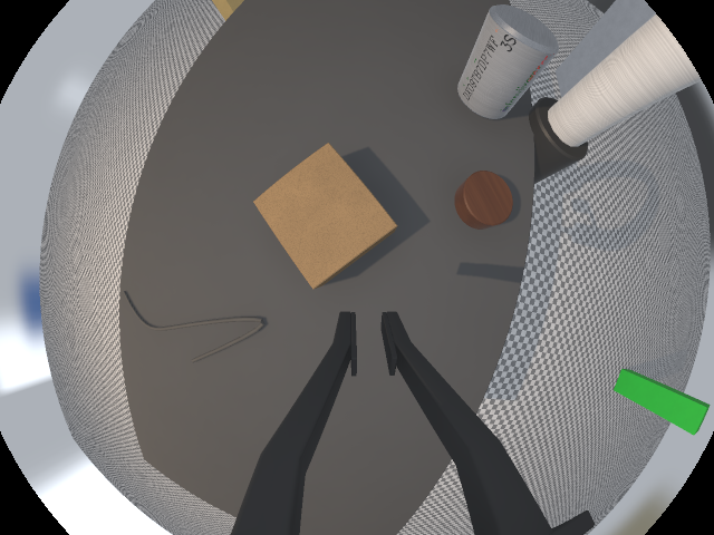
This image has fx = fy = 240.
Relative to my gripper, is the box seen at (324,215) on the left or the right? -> left
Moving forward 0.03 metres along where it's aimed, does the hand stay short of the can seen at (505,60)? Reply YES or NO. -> YES.
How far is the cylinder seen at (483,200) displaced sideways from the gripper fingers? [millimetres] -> 105 to the right
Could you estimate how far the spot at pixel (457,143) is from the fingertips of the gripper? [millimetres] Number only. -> 203
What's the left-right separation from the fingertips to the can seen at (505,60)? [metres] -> 0.117 to the right
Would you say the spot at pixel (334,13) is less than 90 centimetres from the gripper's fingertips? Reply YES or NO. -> YES.
